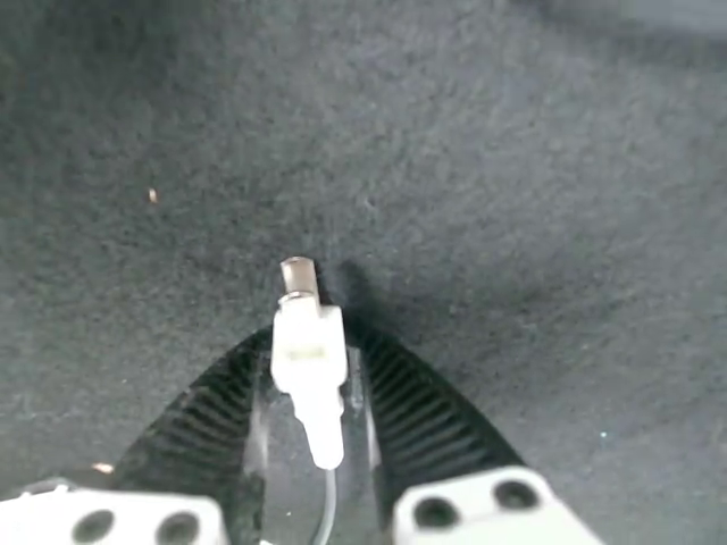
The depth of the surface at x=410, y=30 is 10 cm.
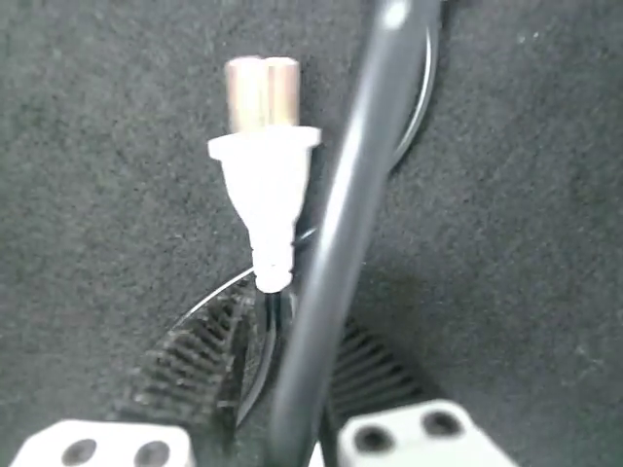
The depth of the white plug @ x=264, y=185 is 10 cm.
